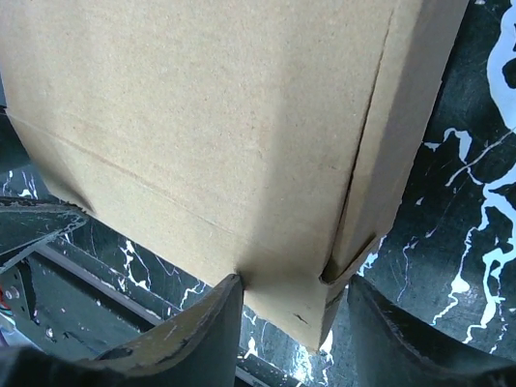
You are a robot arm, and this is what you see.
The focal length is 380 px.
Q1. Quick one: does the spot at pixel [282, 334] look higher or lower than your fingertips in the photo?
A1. lower

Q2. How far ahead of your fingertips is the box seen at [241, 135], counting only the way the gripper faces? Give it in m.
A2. 0.016 m

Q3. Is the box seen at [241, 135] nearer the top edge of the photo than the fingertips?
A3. yes

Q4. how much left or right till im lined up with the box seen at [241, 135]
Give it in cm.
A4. left 1.7 cm

